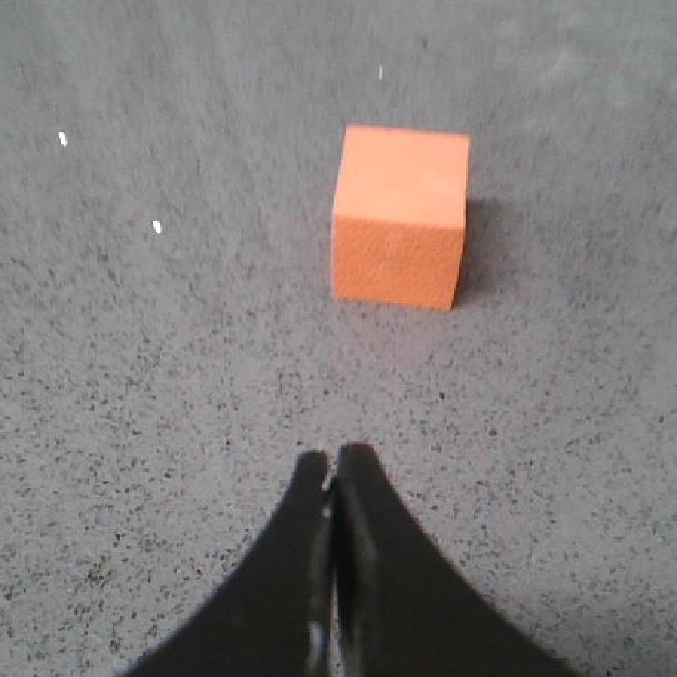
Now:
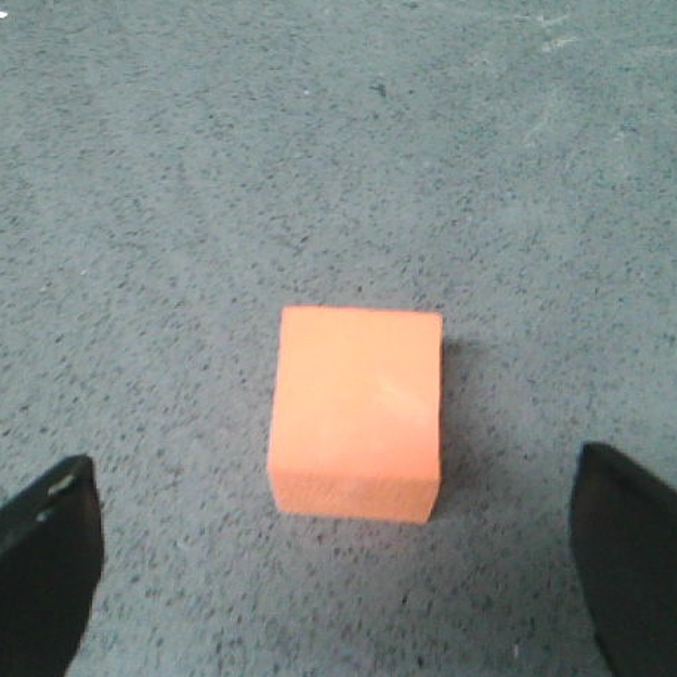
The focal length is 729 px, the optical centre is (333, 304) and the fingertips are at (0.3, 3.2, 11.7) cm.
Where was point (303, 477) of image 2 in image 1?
[358, 226]
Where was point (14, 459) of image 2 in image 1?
[120, 253]
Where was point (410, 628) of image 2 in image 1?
[434, 374]
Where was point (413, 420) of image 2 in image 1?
[445, 194]
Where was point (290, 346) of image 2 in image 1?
[351, 150]
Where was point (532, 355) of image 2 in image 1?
[541, 212]
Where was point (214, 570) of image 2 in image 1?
[278, 329]
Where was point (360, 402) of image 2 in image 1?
[404, 181]
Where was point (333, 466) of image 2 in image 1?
[382, 218]
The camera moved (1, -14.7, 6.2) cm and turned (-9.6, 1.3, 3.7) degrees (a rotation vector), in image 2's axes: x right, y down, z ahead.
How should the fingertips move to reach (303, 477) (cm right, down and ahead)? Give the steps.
In image 1: (358, 226)
Lens distortion: small
Corrected for the turn = (358, 226) rotated by (9.6, -1.3, -3.7) degrees = (333, 98)
Disparity in y = 98 - 477 = -379 px
Pixels from centre = 98 - 304 = -206 px
Depth = (focal length × move down - pixels from centre × move ahead) / disparity = (729 × (-14.7) - (-206) × 6.2) / (-379) = (-10716.3 - (-1277.2)) / (-379) = -9439.1 / (-379) = 24.9 cm
Right of the camera = (x - centre x) × depth / focal length = (303 - 333) × 24.9 / 729 = -1.0 cm
Down from the camera = (y - centre y) × depth / focal length = (477 - 304) × 24.9 / 729 = 5.9 cm
Offset = (right, down, depth) - fingertips = (-1.0, 5.9, 24.9) - (0.3, 3.2, 11.7) = (-1.3, 2.7, 13.2) cm
Would closing now pinch that exact spot? no
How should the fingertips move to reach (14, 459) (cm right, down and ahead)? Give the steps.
In image 1: (120, 253)
Lens distortion: small
Corrected for the turn = (120, 253) rotated by (9.6, -1.3, -3.7) degrees = (89, 142)
Disparity in y = 142 - 459 = -317 px
Pixels from centre = 142 - 304 = -162 px
Depth = (focal length × move down - pixels from centre × move ahead) / disparity = (729 × (-14.7) - (-162) × 6.2) / (-317) = (-10716.3 - (-1004.4)) / (-317) = -9711.9 / (-317) = 30.6 cm
Right of the camera = (x - centre x) × depth / focal length = (14 - 333) × 30.6 / 729 = -13.4 cm
Down from the camera = (y - centre y) × depth / focal length = (459 - 304) × 30.6 / 729 = 6.5 cm
Offset = (right, down, depth) - fingertips = (-13.4, 6.5, 30.6) - (0.3, 3.2, 11.7) = (-13.7, 3.3, 18.9) cm
Would closing now pinch that exact spot? no
